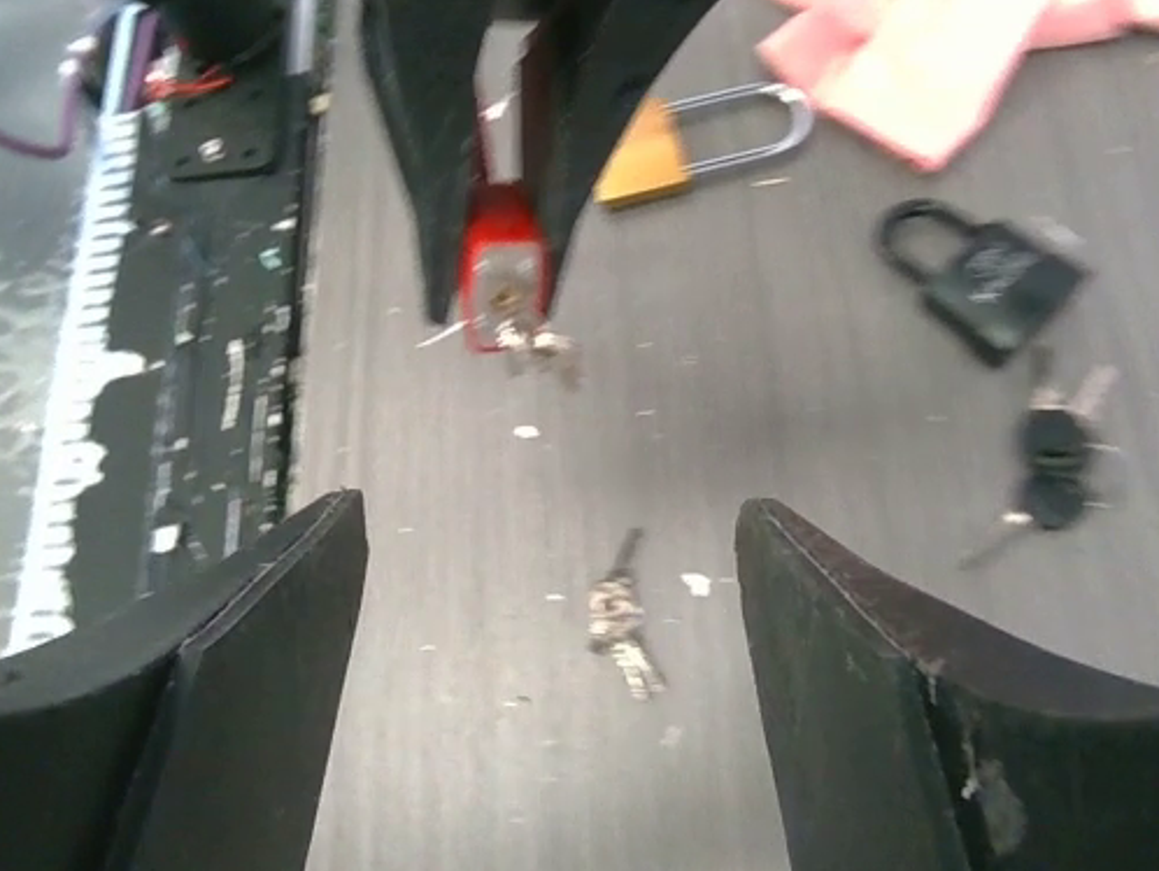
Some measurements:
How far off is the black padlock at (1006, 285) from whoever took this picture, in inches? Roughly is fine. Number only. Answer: 16
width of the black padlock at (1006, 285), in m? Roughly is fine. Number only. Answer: 0.05
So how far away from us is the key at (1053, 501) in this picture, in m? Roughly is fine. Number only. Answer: 0.38
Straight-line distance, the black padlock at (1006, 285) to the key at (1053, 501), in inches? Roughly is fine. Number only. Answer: 4
